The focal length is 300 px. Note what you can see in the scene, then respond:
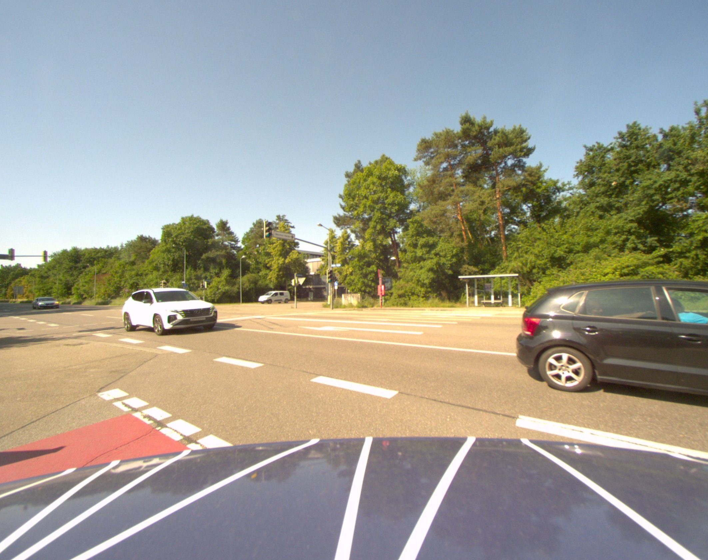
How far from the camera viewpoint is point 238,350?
26.5 feet

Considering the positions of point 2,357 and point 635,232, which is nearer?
point 2,357

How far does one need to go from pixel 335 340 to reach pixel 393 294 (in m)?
19.9

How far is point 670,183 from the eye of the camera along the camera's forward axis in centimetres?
1876

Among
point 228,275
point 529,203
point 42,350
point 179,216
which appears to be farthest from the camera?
point 179,216

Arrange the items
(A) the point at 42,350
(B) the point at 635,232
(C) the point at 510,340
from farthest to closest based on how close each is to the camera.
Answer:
(B) the point at 635,232, (A) the point at 42,350, (C) the point at 510,340

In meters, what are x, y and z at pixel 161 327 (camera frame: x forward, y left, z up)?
(10.34, 6.32, -1.58)

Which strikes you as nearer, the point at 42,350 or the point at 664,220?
the point at 42,350

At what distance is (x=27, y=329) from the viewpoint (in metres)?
15.8

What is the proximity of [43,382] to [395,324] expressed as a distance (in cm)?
954

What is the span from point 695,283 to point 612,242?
5864mm

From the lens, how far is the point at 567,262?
21.2 metres

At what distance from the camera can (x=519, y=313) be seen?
4.06 metres

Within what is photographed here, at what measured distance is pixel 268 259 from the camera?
49934 mm

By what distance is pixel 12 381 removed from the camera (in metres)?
6.13

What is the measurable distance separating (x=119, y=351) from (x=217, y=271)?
159 feet

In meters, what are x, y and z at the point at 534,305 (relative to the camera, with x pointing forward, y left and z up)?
(4.81, -2.96, -0.42)

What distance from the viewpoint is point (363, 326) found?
11.8 meters

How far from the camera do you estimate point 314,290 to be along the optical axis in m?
74.1

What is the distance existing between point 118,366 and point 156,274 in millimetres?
55573

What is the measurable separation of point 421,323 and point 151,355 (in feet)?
30.1

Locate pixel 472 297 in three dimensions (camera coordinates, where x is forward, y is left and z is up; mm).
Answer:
(27255, -10927, -1622)

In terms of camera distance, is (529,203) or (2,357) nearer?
(2,357)
